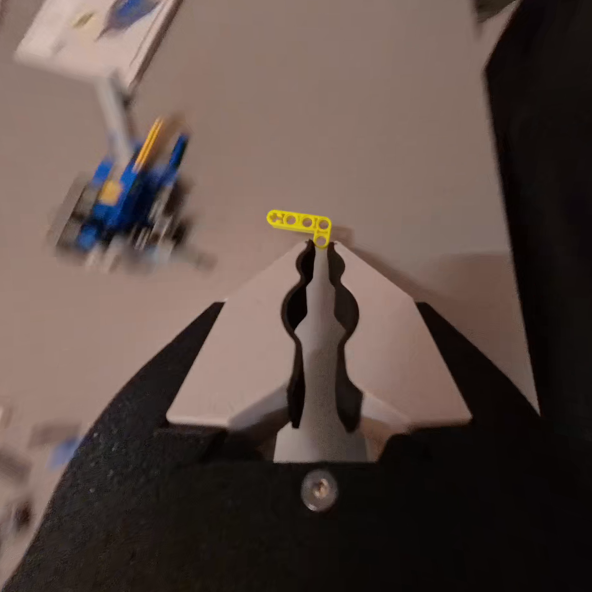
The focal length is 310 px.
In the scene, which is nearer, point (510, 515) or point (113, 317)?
point (510, 515)

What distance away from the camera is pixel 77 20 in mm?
230

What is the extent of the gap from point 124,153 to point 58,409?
0.151 meters

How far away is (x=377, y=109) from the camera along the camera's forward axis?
0.179 metres

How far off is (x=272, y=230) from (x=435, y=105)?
12.4cm

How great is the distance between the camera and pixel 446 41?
0.577 feet

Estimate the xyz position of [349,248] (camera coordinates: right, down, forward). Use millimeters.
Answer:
(32, -28, 172)

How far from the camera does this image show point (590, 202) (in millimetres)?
127

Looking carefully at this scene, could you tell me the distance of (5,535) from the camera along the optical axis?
18.5cm

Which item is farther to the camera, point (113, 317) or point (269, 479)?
point (113, 317)

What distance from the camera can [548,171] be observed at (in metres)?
0.143

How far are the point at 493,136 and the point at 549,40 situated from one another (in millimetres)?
61

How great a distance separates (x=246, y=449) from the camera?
6.2 cm

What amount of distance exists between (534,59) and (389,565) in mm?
255

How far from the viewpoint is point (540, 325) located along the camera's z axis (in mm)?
147

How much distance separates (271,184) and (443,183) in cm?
10.1

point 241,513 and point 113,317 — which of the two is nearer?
point 241,513

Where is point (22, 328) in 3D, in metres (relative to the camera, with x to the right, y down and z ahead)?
(-0.163, 0.018, 0.204)

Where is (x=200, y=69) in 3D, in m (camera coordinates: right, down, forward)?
(-0.064, -0.156, 0.207)

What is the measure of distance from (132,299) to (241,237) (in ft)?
0.243

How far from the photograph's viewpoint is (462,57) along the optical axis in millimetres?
172
